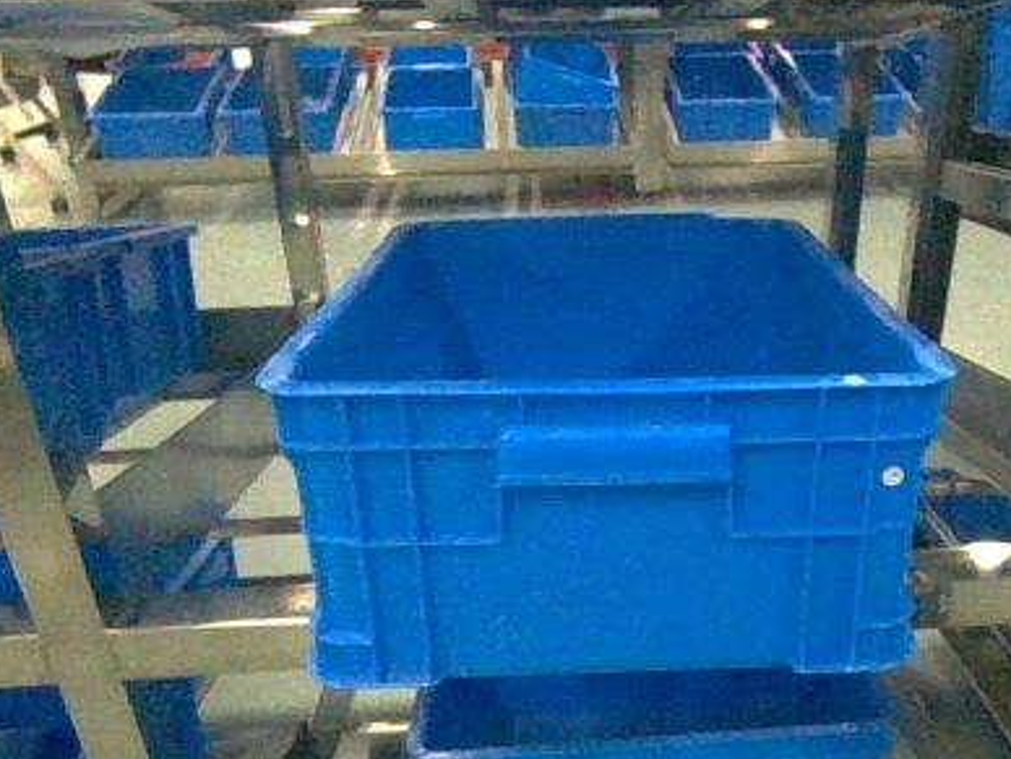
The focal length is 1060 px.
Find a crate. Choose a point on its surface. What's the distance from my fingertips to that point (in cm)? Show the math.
Where the fingertips would meet: at (758, 735), depth ≈ 10.0 cm
Crate: at (590, 444), depth ≈ 46.6 cm
Forward = object depth - fingertip depth = 46.6 - 10.0 = 36.6 cm
Right of the fingertips ≈ -4.3 cm
Down from the fingertips ≈ -4.6 cm
Total distance = sqrt(forward^2 + right^2 + down^2) = sqrt(36.6^2 + (-4.3)^2 + (-4.6)^2) = 37.1 cm
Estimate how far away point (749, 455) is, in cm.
49.4
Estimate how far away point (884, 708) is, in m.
0.939
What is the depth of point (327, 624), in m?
0.525
